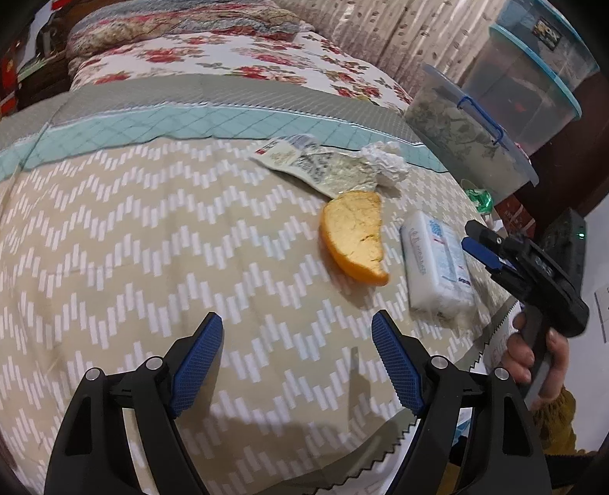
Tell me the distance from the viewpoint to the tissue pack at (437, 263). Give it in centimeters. 17.5 cm.
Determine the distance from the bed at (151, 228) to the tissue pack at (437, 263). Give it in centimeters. 21.8 cm.
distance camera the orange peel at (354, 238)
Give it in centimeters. 19.3 cm.
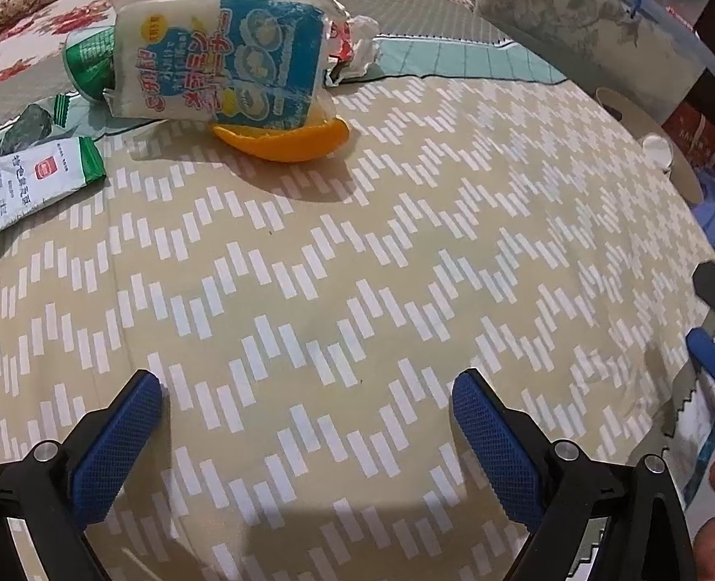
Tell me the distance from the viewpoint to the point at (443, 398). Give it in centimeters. 12.9 cm.
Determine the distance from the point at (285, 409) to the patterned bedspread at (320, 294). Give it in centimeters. 4.6 cm.
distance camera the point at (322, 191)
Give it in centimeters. 16.5 cm.
